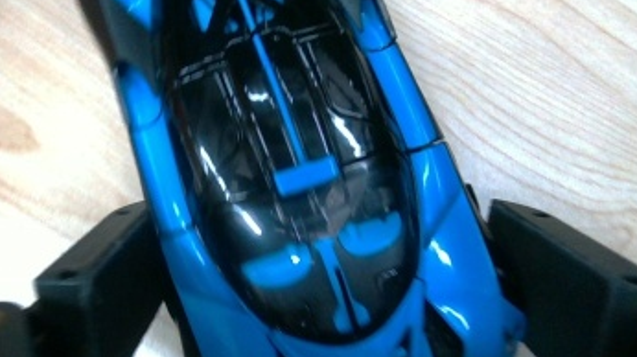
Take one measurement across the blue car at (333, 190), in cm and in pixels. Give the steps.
Physical size ≈ 5.6 cm
Edges: (159, 235), (451, 161)
Size in the image = √((451 − 159)² + (235 − 161)²) = 301 px
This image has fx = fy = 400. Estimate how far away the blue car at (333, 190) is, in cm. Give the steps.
Depth = focal length × physical size ÷ size in the image = 400 × 5.6 ÷ 301 = 7.4 cm
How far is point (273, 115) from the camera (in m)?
0.071
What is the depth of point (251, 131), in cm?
7.1
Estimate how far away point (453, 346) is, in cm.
6.9
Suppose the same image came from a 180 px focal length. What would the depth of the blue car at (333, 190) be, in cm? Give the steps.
Depth = focal length × physical size ÷ size in the image = 180 × 5.6 ÷ 301 = 3.3 cm
